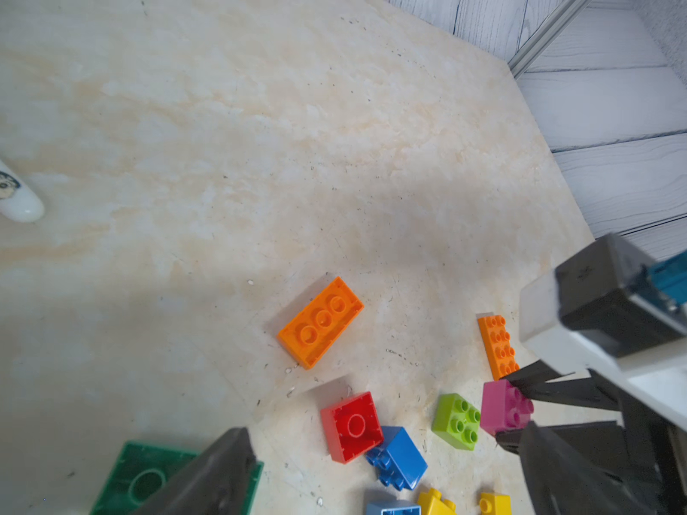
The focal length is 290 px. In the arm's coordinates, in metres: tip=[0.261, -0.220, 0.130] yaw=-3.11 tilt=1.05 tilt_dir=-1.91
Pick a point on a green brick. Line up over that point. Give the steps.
Green brick: at (457, 421)
Going straight down, the gripper lands at: (281, 434)
Error right in the picture ≈ 0.133 m
Error up in the picture ≈ 0.008 m
Picture right, in the arm's axes = (cos(yaw), sin(yaw)) = (cos(-3.11), sin(-3.11)) = (-1.000, -0.032)
Picture up, in the arm's axes = (-sin(yaw), cos(yaw)) = (0.032, -1.000)
Move = error right * picture right + error up * picture up = 0.133 * (-1.000, -0.032) + 0.008 * (0.032, -1.000) = (-0.133, -0.012) m
Target = tip + move = (0.261, -0.220) + (-0.133, -0.012) = (0.128, -0.232) m
Length of the move = sqrt((-0.133)^2 + (-0.012)^2) = 0.134 m
Lined up before moving (within 0.02 m)? 0.134 >= 0.02, so no
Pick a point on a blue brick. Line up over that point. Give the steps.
Blue brick: at (396, 458)
Going straight down, the gripper lands at: (281, 434)
Error right in the picture ≈ 0.068 m
Error up in the picture ≈ -0.013 m
Picture right, in the arm's axes = (cos(yaw), sin(yaw)) = (cos(-3.11), sin(-3.11)) = (-1.000, -0.032)
Picture up, in the arm's axes = (-sin(yaw), cos(yaw)) = (0.032, -1.000)
Move = error right * picture right + error up * picture up = 0.068 * (-1.000, -0.032) + (-0.013) * (0.032, -1.000) = (-0.068, 0.011) m
Target = tip + move = (0.261, -0.220) + (-0.068, 0.011) = (0.193, -0.209) m
Length of the move = sqrt((-0.068)^2 + 0.011^2) = 0.069 m
Lined up before moving (within 0.02 m)? 0.069 >= 0.02, so no
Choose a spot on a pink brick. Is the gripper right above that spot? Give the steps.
Pink brick: at (505, 406)
Going straight down, the gripper lands at: (281, 434)
Error right in the picture ≈ 0.119 m
Error up in the picture ≈ 0.014 m
Picture right, in the arm's axes = (cos(yaw), sin(yaw)) = (cos(-3.11), sin(-3.11)) = (-1.000, -0.032)
Picture up, in the arm's axes = (-sin(yaw), cos(yaw)) = (0.032, -1.000)
Move = error right * picture right + error up * picture up = 0.119 * (-1.000, -0.032) + 0.014 * (0.032, -1.000) = (-0.119, -0.018) m
Target = tip + move = (0.261, -0.220) + (-0.119, -0.018) = (0.142, -0.238) m
Length of the move = sqrt((-0.119)^2 + (-0.018)^2) = 0.120 m
Lined up (within 0.02 m)? 0.120 >= 0.02, so no
